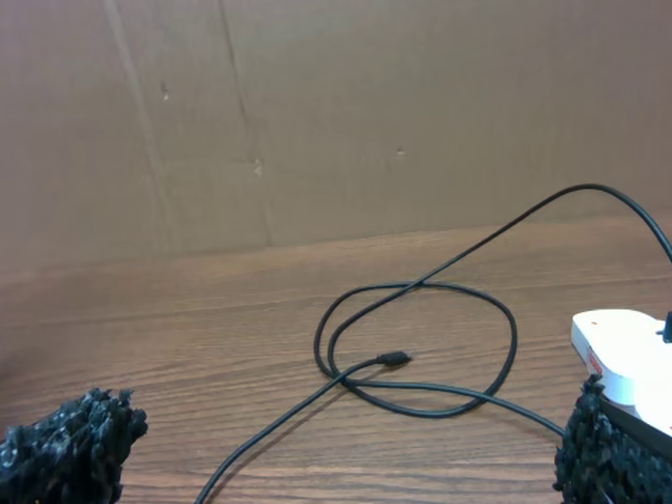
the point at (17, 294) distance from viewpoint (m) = 0.641
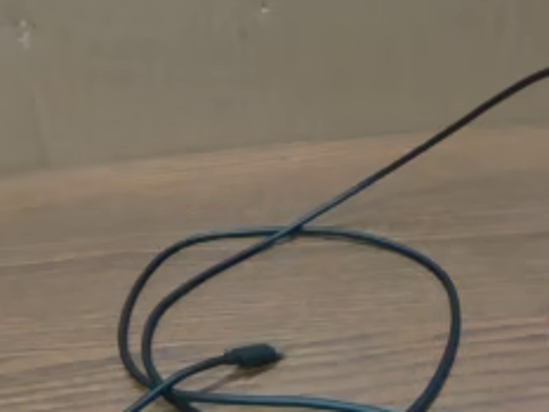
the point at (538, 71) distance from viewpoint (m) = 0.618
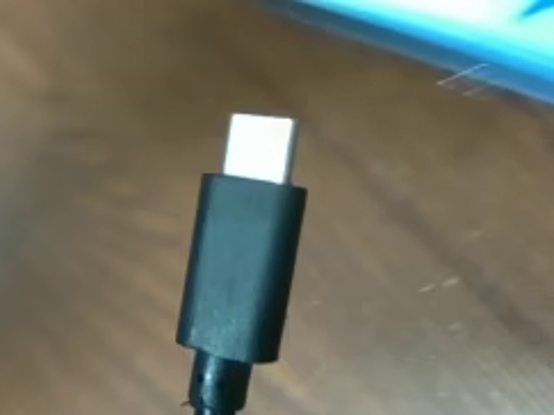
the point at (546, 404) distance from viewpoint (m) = 0.297
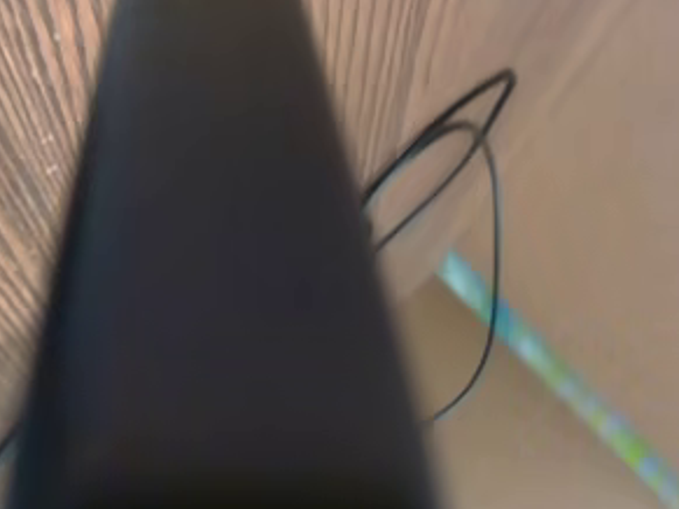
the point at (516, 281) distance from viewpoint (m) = 0.970
